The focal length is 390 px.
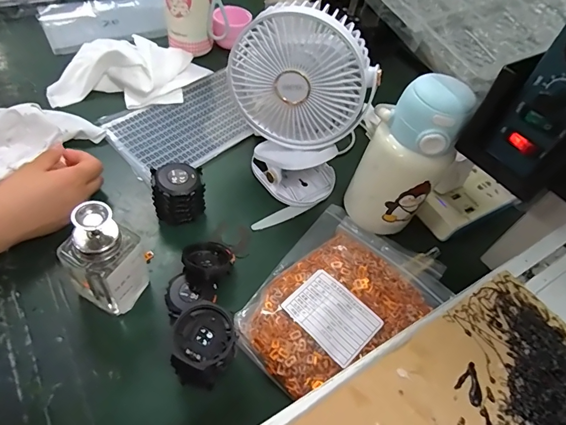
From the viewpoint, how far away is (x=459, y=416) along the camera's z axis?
21.3 centimetres

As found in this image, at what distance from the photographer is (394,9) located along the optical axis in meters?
0.384

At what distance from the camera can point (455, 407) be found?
0.215 metres

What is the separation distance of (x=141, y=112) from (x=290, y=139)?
0.219 meters

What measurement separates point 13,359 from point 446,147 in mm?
425

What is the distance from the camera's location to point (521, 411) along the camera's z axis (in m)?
0.219

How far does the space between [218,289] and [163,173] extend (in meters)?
0.134

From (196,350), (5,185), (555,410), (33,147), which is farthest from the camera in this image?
(33,147)

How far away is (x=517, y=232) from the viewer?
36.9 cm

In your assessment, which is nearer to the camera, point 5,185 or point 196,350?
point 196,350

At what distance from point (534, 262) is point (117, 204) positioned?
1.306 ft

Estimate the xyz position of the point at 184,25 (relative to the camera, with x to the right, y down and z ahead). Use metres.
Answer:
(-0.150, -0.285, 0.586)

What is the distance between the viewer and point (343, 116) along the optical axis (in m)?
0.420

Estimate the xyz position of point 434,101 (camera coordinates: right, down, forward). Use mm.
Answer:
(133, -97, 354)

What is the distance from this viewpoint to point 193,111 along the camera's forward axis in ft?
1.782

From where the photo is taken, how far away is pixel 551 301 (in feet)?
0.896

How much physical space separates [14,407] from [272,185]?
329mm

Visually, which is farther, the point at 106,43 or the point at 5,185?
the point at 106,43

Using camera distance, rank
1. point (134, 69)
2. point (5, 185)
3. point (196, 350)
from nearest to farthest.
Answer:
point (196, 350), point (5, 185), point (134, 69)

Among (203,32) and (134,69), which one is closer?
(134,69)

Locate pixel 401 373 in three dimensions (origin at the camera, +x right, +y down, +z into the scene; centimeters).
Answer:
(6.5, 8.9, 22.1)

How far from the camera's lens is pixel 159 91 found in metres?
0.542

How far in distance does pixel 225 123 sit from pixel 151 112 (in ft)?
0.333
